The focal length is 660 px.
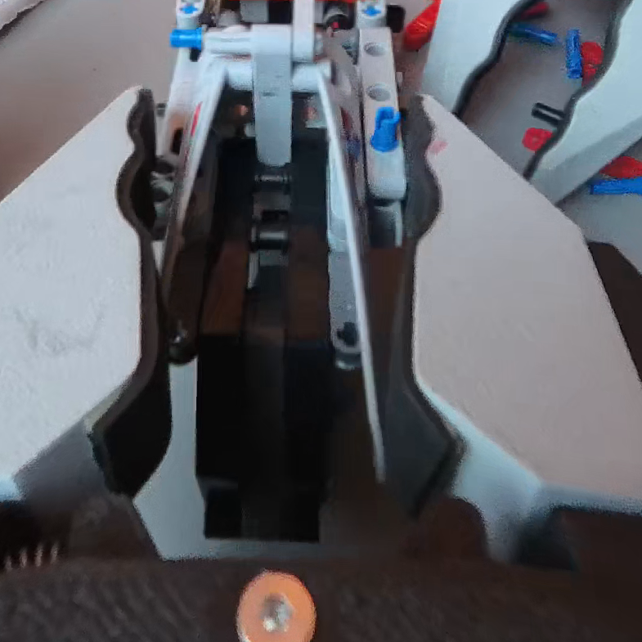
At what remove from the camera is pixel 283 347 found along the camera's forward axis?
120mm

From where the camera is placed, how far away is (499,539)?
7.6cm

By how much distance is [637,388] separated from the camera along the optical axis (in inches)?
3.07

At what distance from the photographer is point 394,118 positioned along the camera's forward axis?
0.133 m

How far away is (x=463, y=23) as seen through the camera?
7.10 inches

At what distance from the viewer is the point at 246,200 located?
0.444 feet

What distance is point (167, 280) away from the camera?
121 mm

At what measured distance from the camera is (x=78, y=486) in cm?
7.2
